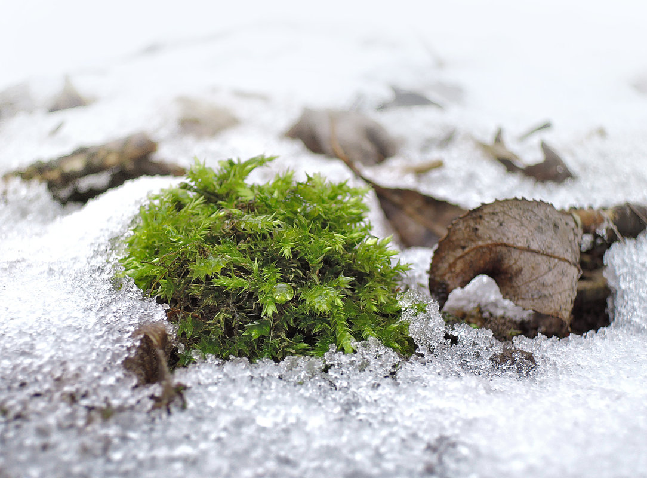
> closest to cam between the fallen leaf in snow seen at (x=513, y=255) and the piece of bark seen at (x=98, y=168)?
The fallen leaf in snow.
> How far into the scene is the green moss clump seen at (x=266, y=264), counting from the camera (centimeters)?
About 14.3cm.
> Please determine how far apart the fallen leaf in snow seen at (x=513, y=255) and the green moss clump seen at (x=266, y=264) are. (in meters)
About 0.073m.
